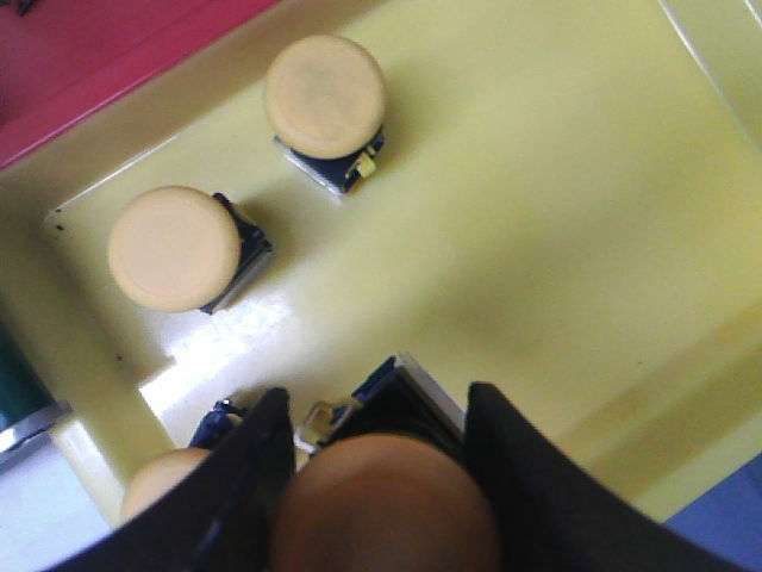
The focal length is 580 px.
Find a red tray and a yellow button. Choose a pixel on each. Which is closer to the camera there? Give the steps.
Red tray: pixel (75, 54), depth ≈ 25.6 cm
Yellow button: pixel (324, 89), depth ≈ 18.6 cm
Compare the depths: 18.6 < 25.6
Answer: yellow button
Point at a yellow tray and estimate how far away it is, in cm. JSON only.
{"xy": [551, 238], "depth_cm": 26.2}
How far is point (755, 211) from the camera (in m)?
0.266
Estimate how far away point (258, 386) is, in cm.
25.4
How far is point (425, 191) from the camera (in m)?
0.261
